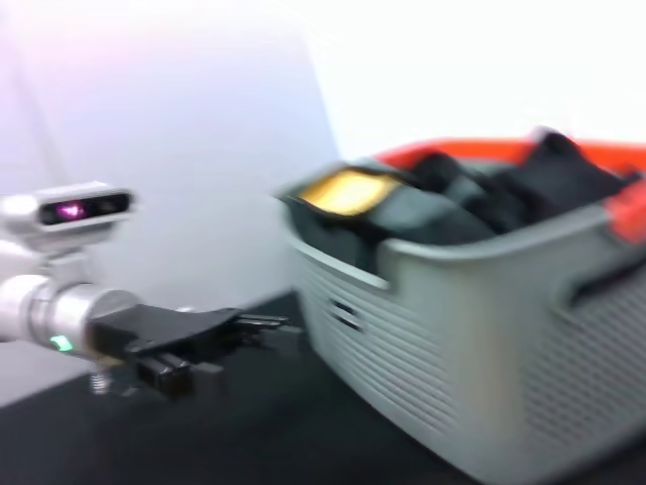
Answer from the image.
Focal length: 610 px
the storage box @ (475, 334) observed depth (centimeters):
40.4
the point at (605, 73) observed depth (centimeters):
55.9
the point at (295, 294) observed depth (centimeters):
89.9
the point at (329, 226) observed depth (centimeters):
57.6
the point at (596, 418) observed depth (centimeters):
44.9
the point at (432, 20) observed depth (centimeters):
69.9
